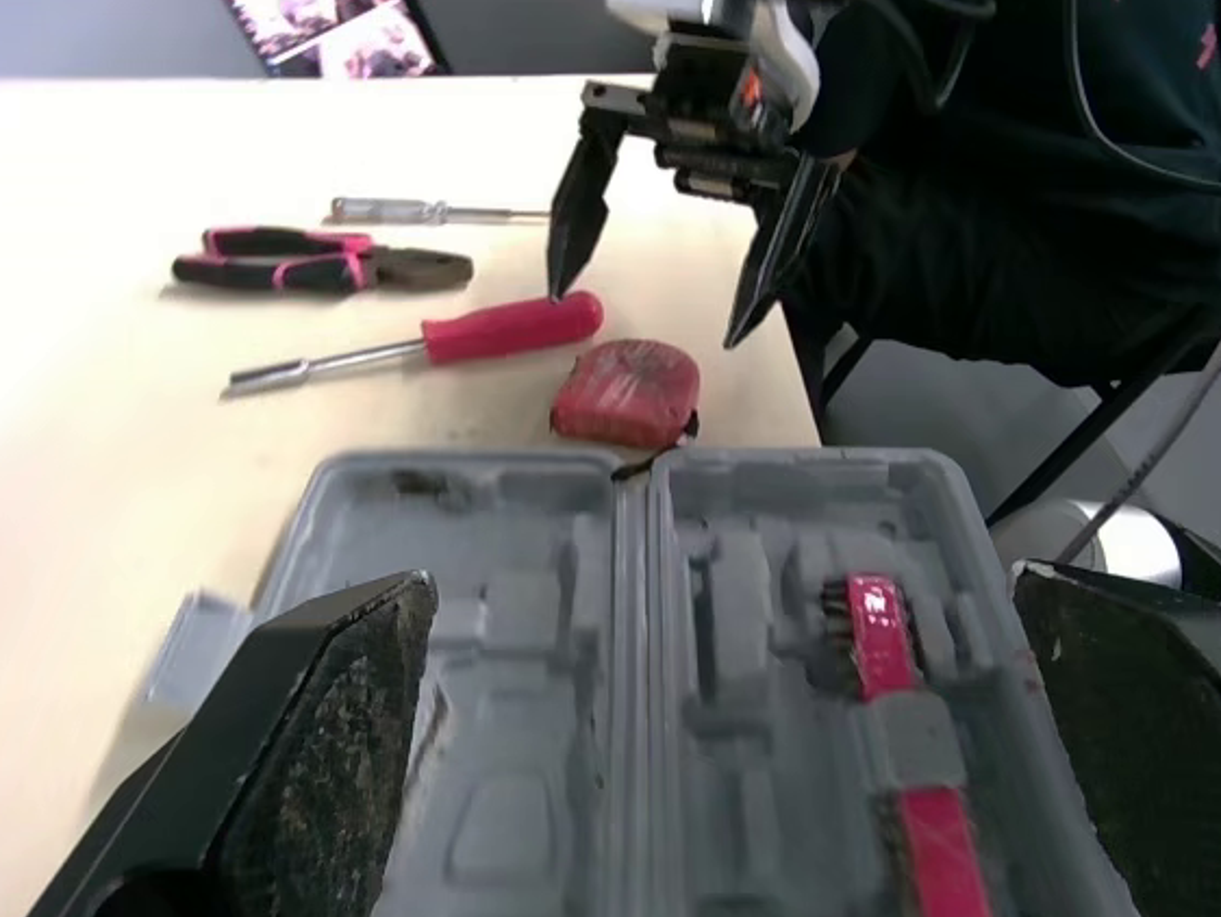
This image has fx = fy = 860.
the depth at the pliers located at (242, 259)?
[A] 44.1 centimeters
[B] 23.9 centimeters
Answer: A
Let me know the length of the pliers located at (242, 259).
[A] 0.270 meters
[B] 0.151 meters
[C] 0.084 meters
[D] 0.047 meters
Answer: B
